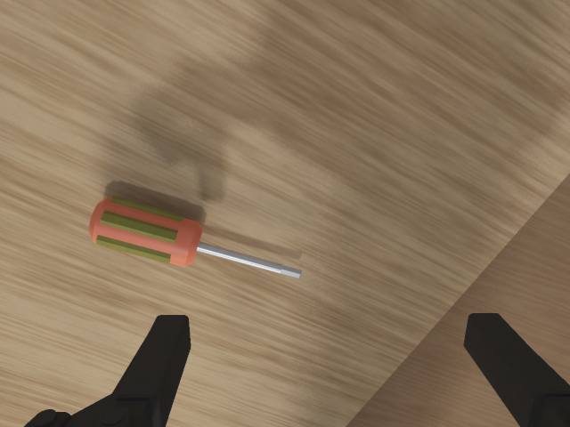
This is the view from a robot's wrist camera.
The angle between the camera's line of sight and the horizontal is 65°.
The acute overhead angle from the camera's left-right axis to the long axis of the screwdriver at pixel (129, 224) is 19°.
